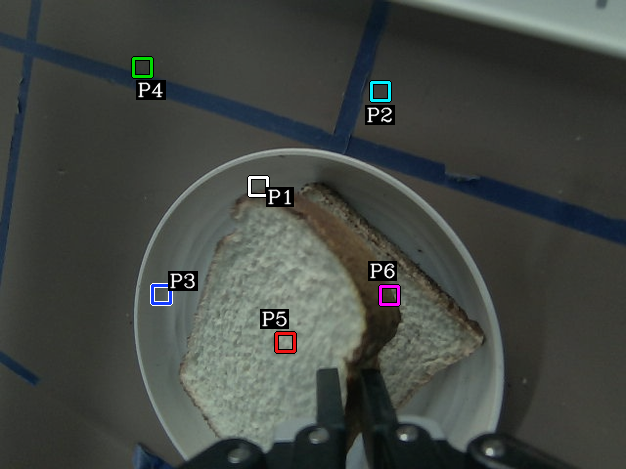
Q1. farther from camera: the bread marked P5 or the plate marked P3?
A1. the plate

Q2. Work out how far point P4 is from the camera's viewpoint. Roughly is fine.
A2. 28 cm

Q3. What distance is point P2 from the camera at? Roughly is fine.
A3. 23 cm

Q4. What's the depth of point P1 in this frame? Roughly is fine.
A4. 24 cm

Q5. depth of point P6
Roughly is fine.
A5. 18 cm

